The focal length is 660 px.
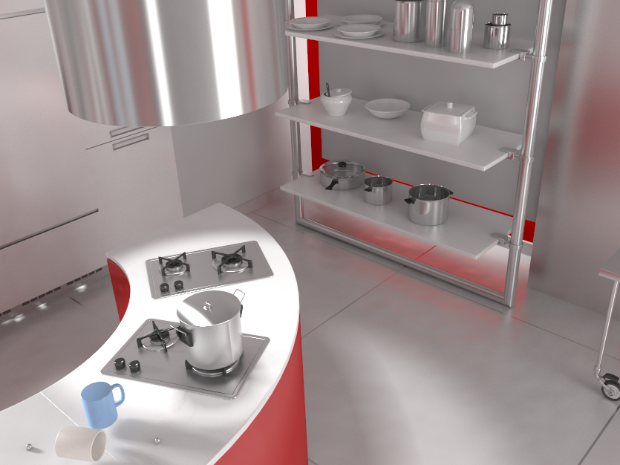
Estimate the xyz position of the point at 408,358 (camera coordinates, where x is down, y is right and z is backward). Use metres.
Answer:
(0.65, 0.51, -3.40)

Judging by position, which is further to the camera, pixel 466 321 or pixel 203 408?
pixel 466 321

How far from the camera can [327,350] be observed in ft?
11.4

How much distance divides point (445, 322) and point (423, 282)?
1.37ft

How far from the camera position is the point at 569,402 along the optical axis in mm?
3069

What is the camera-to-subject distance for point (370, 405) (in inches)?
122

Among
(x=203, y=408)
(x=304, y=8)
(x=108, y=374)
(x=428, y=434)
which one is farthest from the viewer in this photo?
(x=304, y=8)

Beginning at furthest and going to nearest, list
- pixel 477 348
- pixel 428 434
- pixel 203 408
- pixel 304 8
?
pixel 304 8 → pixel 477 348 → pixel 428 434 → pixel 203 408

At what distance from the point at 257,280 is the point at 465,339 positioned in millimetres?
1524

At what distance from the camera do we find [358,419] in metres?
3.03

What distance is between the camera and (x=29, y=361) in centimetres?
351

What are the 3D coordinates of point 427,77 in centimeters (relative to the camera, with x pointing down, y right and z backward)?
(-93, 71, -396)

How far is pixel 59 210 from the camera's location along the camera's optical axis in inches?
151

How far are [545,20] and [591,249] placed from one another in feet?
4.21

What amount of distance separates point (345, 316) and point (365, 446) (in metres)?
0.99

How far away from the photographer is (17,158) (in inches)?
140

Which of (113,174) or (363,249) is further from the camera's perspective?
(363,249)

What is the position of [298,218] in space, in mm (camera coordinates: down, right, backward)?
(-99, -85, -4748)

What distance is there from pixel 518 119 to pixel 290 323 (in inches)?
83.0

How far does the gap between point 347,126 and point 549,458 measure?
2.07 m

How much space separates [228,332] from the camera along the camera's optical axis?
1.92m

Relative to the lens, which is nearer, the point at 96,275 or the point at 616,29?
the point at 616,29

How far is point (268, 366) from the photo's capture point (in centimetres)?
203
